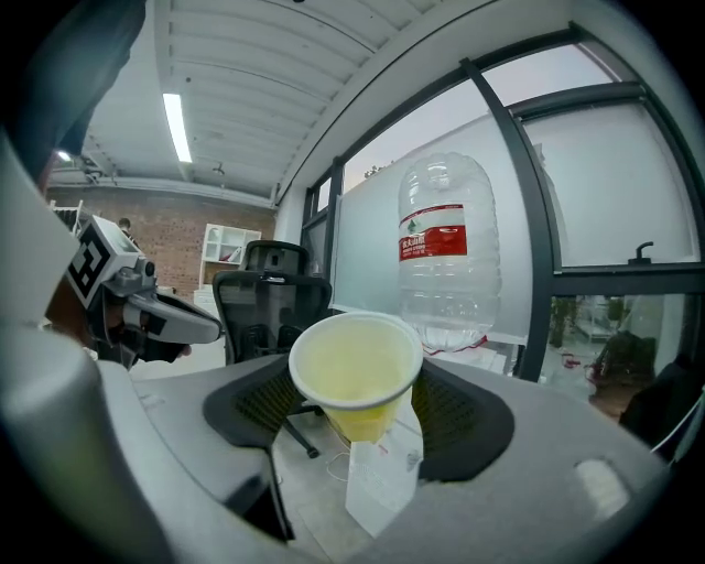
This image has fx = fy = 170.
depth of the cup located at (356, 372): 4.3 in
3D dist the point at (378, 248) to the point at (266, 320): 34.6 in
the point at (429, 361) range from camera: 2.9 in
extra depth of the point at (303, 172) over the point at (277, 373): 77.1 in
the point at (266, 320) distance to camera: 25.3 in
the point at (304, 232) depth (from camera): 93.1 in
